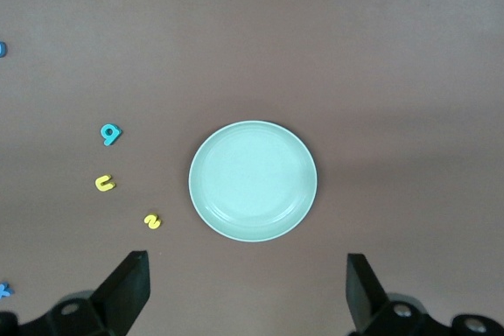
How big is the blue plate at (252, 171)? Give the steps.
Physical span ≈ 19.9 cm
Edge pixels: (189, 181), (317, 181)
Apparent span = 317 - 189 = 128 px
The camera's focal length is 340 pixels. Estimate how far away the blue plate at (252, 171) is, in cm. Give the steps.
Distance from the camera = focal length · physical span / apparent span = 340 · 19.9 / 128 = 52.9 cm
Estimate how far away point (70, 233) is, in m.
0.55
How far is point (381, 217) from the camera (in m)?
0.58
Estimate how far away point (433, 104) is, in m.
0.54
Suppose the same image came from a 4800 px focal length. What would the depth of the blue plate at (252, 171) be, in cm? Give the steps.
Distance from the camera = focal length · physical span / apparent span = 4800 · 19.9 / 128 = 746.2 cm
